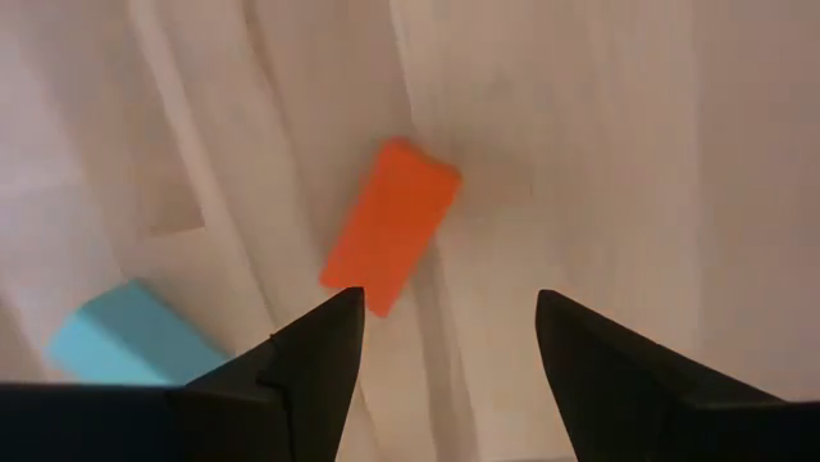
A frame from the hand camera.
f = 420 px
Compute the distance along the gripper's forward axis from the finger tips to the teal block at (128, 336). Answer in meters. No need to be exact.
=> 0.04 meters
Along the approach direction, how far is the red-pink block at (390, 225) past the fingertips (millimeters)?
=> 46 millimeters
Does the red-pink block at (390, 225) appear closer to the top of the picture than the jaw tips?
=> yes
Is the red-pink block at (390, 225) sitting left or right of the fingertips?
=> left
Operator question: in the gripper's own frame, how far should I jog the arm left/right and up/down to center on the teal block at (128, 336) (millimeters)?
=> left by 124 millimeters; down by 38 millimeters
